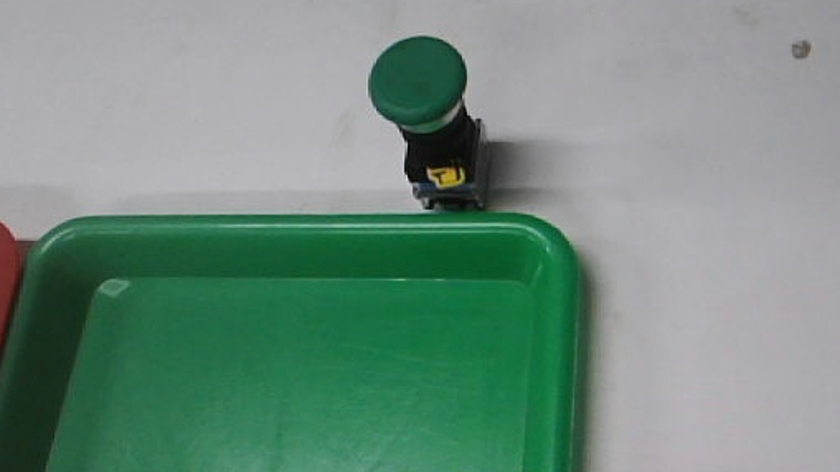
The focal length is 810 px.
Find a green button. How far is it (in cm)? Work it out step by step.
Position in the image: (418, 78)
Endpoints: (383, 115), (452, 47)
Size in the image = sqrt((452 - 383)^2 + (115 - 47)^2) = 97 px
Real size ≈ 3.8 cm
Distance from the camera = focal length * real size / size in the image = 810 * 3.8 / 97 = 31.7 cm
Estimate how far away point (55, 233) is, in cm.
37.1
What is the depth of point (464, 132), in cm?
33.4
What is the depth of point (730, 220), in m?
0.35
